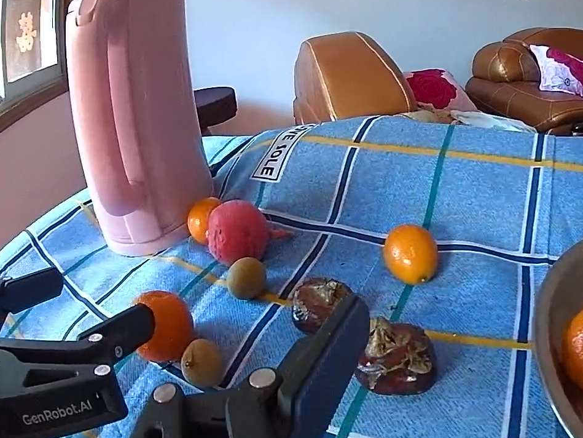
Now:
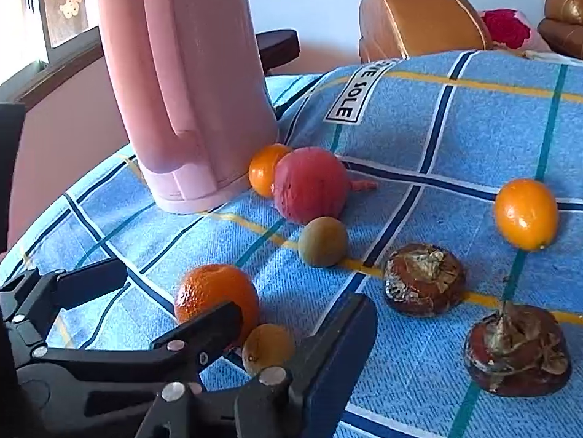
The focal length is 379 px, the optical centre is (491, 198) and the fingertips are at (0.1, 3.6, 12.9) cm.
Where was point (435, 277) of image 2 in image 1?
[331, 303]
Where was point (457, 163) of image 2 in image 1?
[359, 214]
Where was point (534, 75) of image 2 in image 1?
[425, 136]
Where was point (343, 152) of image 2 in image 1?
[265, 206]
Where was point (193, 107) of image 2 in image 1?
[143, 161]
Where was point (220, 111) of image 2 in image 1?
[165, 165]
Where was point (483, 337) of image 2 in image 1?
[365, 347]
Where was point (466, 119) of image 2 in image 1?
[366, 176]
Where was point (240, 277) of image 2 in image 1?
[180, 302]
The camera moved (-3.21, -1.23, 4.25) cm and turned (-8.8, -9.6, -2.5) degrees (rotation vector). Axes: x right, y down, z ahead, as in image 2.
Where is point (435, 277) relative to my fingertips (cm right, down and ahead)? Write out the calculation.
Match in image 1: (331, 303)
Lens distortion: too large to triangulate
Estimated depth ≈ 17.1 cm
Right of the camera = (x − centre x) × depth ÷ focal length = (435 − 491) × 17.1 ÷ 379 = -2.5 cm
Down from the camera = (y − centre y) × depth ÷ focal length = (277 − 198) × 17.1 ÷ 379 = 3.6 cm
From the fingertips = (right, down, depth) − fingertips = (-2.5, 3.6, 17.1) − (0.1, 3.6, 12.9) = (-2.6, 0.0, 4.2) cm
Between the fingers? no
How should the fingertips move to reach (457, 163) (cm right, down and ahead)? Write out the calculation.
Match in image 1: (359, 214)
Lens distortion: too large to triangulate
Estimated depth ≈ 25.8 cm
Right of the camera = (x − centre x) × depth ÷ focal length = (457 − 491) × 25.8 ÷ 379 = -2.3 cm
Down from the camera = (y − centre y) × depth ÷ focal length = (163 − 198) × 25.8 ÷ 379 = -2.4 cm
From the fingertips = (right, down, depth) − fingertips = (-2.3, -2.4, 25.8) − (0.1, 3.6, 12.9) = (-2.4, -6.0, 12.9) cm
Between the fingers? no
